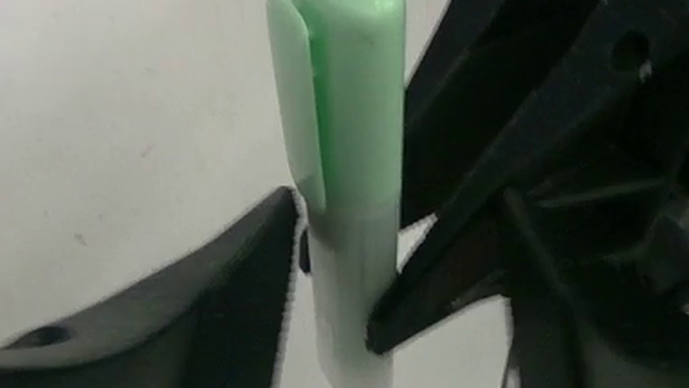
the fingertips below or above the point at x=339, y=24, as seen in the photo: below
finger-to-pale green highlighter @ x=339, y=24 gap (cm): 6.1
